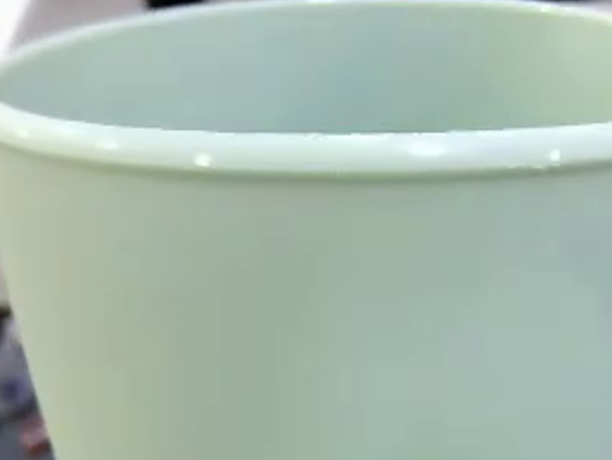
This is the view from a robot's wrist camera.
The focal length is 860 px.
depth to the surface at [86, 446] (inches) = 3
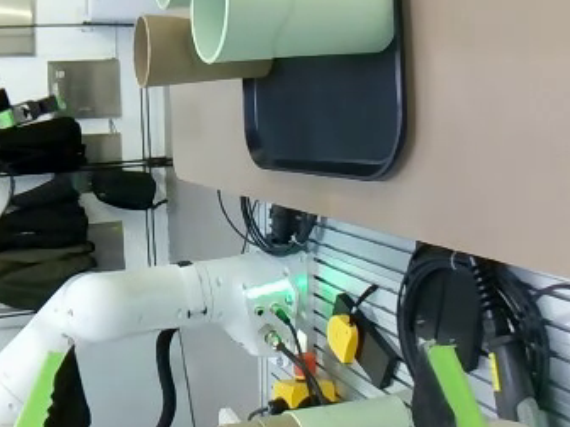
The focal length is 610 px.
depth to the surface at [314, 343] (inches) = 39
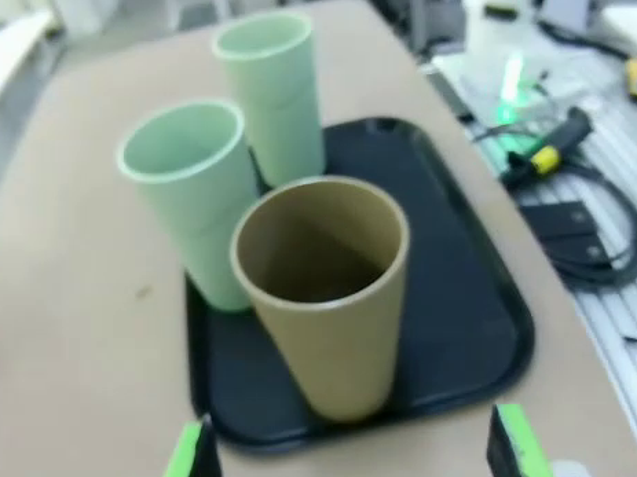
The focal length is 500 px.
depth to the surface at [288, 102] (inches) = 17
